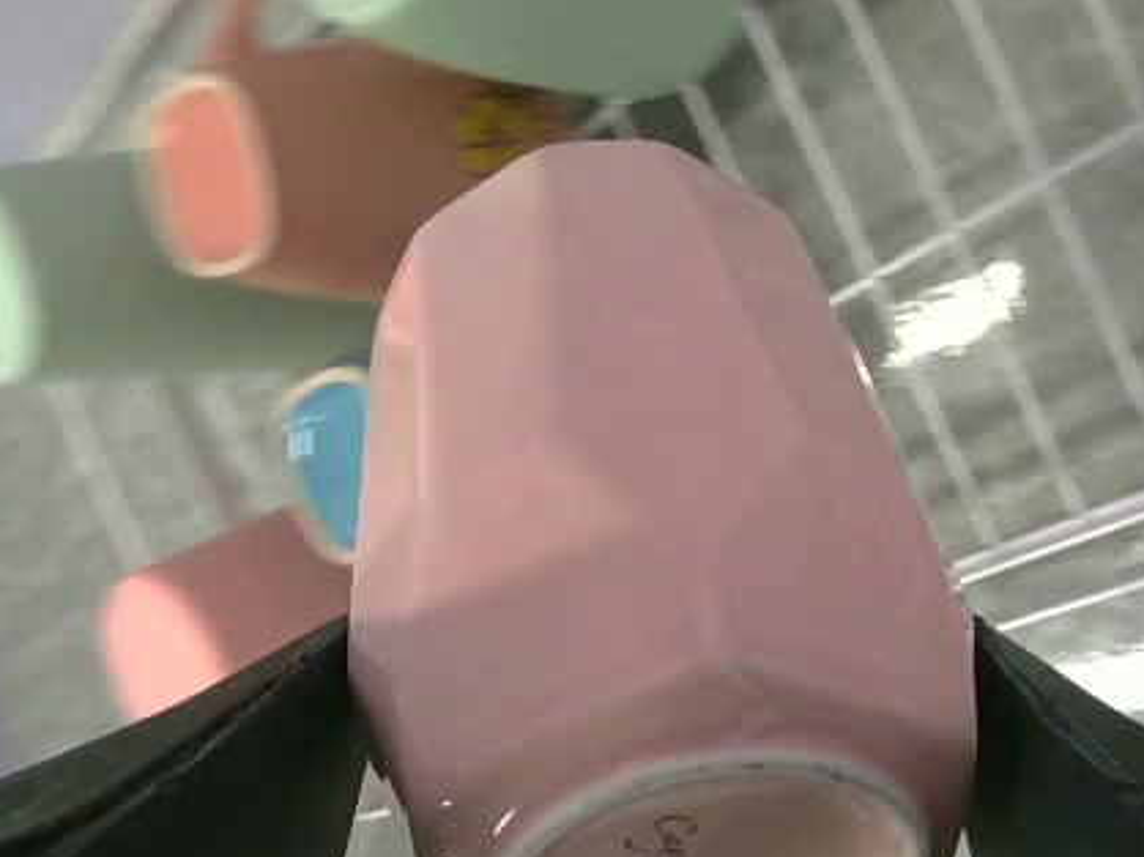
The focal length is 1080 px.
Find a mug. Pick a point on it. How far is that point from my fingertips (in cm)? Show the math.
Where the fingertips would meet: pixel (657, 648), depth ≈ 14.9 cm
Mug: pixel (660, 663), depth ≈ 10.2 cm
Forward = object depth - fingertip depth = 10.2 - 14.9 = -4.7 cm
Right of the fingertips ≈ 0.2 cm
Down from the fingertips ≈ -0.4 cm
Straight-line distance = √(forward² + right² + down²) = √((-4.7)² + 0.2² + (-0.4)²) = 4.7 cm
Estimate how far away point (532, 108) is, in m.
0.317
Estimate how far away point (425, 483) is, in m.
0.122
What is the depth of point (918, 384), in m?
0.343
